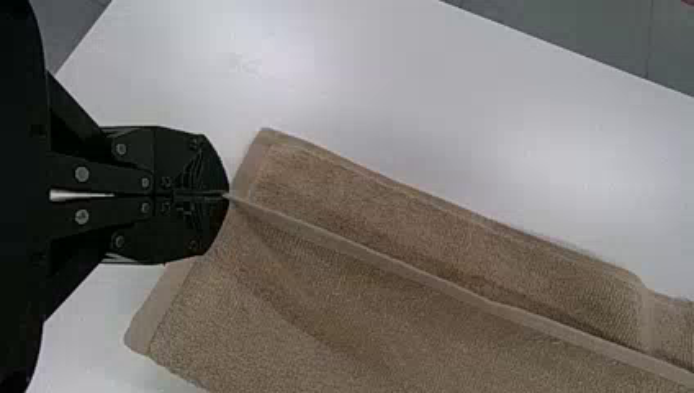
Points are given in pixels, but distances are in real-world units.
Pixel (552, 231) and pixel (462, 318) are 111 mm apart.
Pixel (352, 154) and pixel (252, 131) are 84 mm apart.
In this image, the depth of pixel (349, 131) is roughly 300 mm.
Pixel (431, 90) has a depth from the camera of 323 mm.
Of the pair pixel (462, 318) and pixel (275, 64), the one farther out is pixel (275, 64).
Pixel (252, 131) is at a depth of 289 mm.
